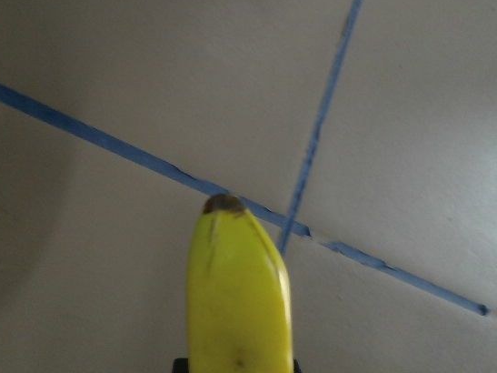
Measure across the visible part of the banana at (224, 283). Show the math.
Physical size ≈ 3.7 cm
Opposite edges: (188, 285), (288, 282)
Size in pixels = √((288 − 188)² + (285 − 282)²) = 100 px
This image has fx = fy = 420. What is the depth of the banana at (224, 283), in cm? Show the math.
Distance from the camera = focal length × physical size ÷ size in pixels = 420 × 3.7 ÷ 100 = 15.5 cm
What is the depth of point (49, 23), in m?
0.273
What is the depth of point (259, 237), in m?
0.155
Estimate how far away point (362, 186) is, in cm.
41.5
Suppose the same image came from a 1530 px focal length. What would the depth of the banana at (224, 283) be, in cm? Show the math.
Distance from the camera = focal length × physical size ÷ size in pixels = 1530 × 3.7 ÷ 100 = 56.6 cm
